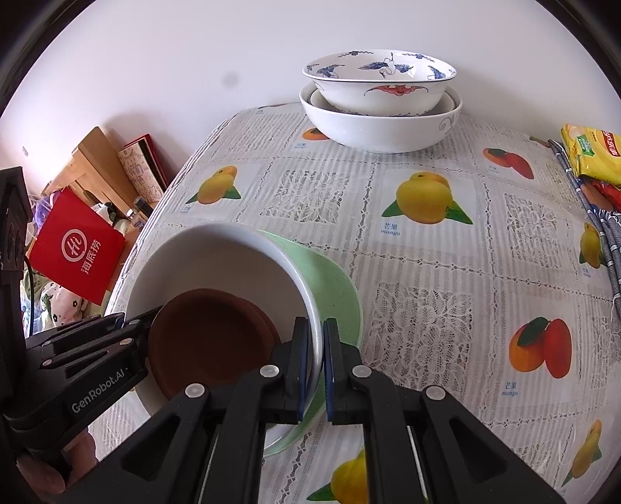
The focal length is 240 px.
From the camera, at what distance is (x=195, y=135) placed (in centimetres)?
46.6

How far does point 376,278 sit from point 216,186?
0.749 ft

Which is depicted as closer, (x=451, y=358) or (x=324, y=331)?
(x=324, y=331)

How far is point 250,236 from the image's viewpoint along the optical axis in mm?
125

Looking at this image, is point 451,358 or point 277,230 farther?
point 277,230

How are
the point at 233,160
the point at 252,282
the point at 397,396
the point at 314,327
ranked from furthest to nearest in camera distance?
the point at 233,160, the point at 252,282, the point at 314,327, the point at 397,396

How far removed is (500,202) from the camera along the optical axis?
188mm

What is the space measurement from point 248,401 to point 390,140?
23.4 centimetres

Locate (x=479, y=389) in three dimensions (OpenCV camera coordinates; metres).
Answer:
(0.119, 0.090, 0.125)

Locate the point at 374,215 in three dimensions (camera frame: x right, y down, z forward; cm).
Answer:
(5.4, -4.4, 20.9)

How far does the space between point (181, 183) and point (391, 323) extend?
0.340 m

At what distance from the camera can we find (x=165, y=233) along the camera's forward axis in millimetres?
259

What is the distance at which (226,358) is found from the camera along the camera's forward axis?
4.62 inches

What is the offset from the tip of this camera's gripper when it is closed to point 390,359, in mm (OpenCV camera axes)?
(52, 30, 23)

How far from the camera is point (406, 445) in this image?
0.044 m

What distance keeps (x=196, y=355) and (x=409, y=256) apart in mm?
170

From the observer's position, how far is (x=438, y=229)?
0.629ft

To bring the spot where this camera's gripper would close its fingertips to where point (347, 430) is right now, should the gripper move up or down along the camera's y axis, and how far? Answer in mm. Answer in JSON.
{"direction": "down", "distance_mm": 78}

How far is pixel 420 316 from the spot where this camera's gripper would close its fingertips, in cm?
8.3

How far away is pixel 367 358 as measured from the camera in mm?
156

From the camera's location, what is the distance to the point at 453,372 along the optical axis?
13.7 cm

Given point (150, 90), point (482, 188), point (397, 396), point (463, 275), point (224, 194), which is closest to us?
point (397, 396)

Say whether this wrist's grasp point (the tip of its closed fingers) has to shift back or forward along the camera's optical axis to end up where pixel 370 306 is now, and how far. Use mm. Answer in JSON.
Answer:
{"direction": "forward", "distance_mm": 44}

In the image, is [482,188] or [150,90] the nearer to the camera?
[482,188]

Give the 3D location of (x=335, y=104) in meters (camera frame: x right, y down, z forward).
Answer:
(0.022, -0.175, 0.219)

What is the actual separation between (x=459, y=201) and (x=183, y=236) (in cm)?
23.5
